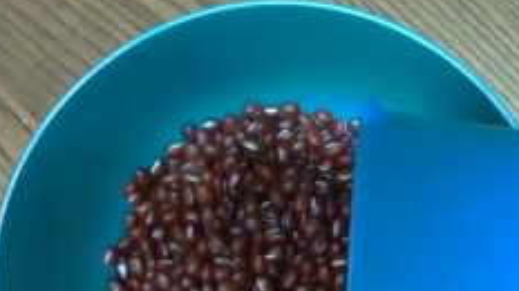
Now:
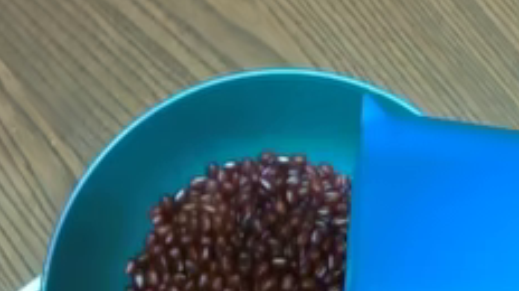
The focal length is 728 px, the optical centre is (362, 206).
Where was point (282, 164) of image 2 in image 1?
[271, 116]
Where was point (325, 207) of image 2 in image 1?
[326, 162]
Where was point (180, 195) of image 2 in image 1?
[156, 167]
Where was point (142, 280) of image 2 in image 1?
[125, 270]
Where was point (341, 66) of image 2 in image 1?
out of view
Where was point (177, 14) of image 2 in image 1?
out of view
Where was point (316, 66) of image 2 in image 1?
out of view
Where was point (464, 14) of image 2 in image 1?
out of view
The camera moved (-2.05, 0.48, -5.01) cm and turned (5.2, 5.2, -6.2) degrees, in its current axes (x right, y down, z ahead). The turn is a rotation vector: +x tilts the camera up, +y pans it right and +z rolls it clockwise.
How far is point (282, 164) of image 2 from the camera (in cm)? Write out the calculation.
In image 1: (271, 116)
Lens distortion: small
Without the rotation = (271, 116) rotated by (-5.2, -5.2, 6.2) degrees = (211, 169)
Disparity in x = 211 - 282 = -71 px
Pixels from centre = 211 - 362 = -151 px
Depth = (focal length × move right - pixels from centre × move ahead) / disparity = (728 × (-2.05) - (-151) × (-5.01)) / (-71) = (-1492.4 - 756.51) / (-71) = -2248.91 / (-71) = 31.7 cm
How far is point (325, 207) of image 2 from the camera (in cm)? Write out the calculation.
In image 1: (326, 162)
Lens distortion: small
Without the rotation = (326, 162) rotated by (-5.2, -5.2, 6.2) degrees = (261, 221)
Disparity in x = 261 - 325 = -64 px
Pixels from centre = 261 - 362 = -101 px
Depth = (focal length × move right - pixels from centre × move ahead) / disparity = (728 × (-2.05) - (-101) × (-5.01)) / (-64) = (-1492.4 - 506.01) / (-64) = -1998.41 / (-64) = 31.2 cm
